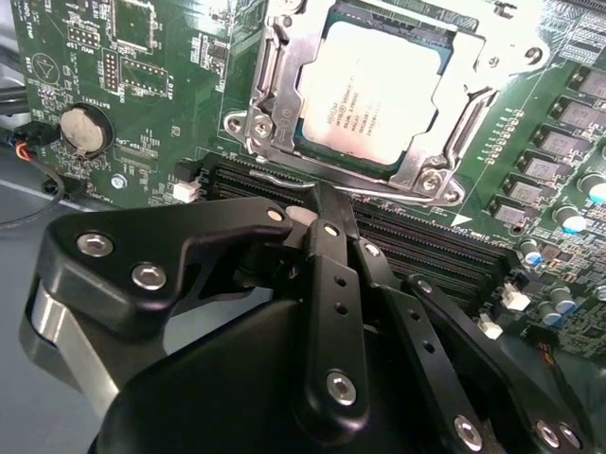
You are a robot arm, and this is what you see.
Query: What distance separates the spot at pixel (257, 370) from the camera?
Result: 69 mm or so.
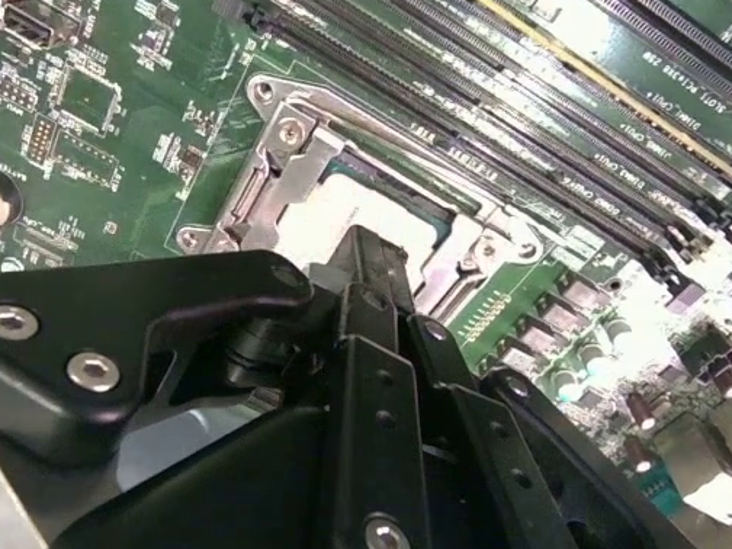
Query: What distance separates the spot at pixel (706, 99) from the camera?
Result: 163 mm or so.
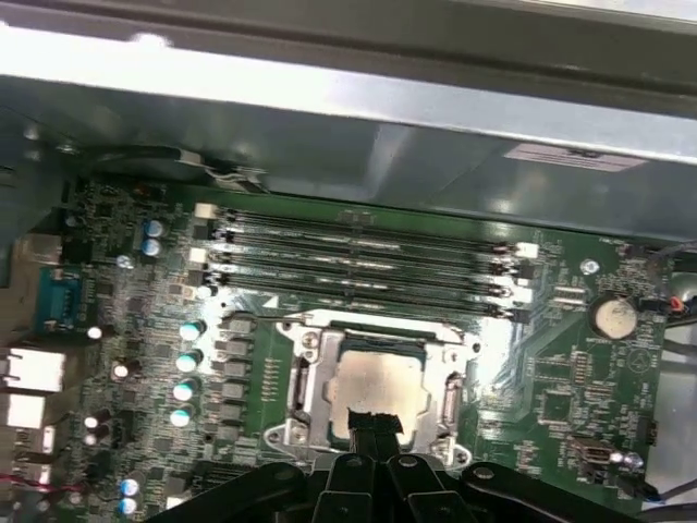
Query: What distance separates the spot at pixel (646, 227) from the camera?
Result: 187 mm or so.
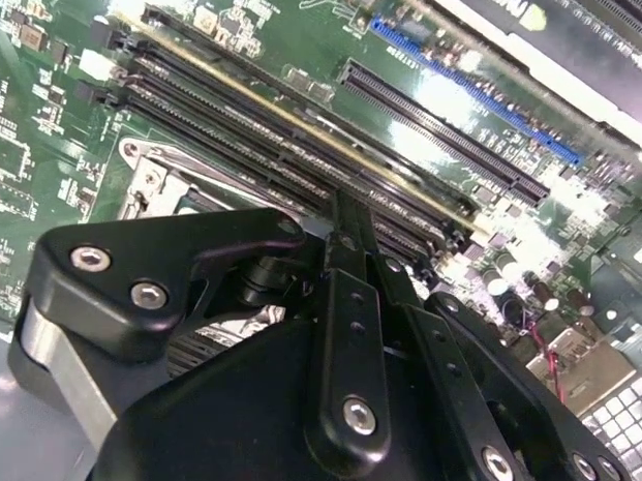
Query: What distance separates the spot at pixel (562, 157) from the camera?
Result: 159 mm or so.
